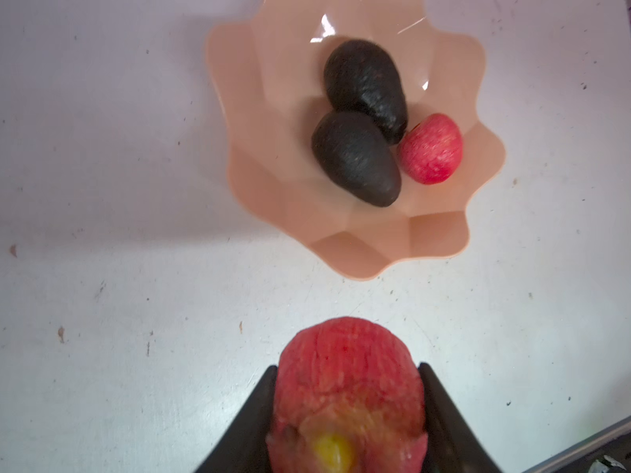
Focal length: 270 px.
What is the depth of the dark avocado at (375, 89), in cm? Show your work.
Actual span ≈ 8.1 cm
Edges: (328, 59), (406, 109)
Apparent span = sqrt((406 - 328)^2 + (109 - 59)^2) = 93 px
Distance = focal length * actual span / apparent span = 270 * 8.1 / 93 = 23.5 cm
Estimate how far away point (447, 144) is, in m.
0.228
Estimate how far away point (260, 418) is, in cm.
7.3
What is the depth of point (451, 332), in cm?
29.2
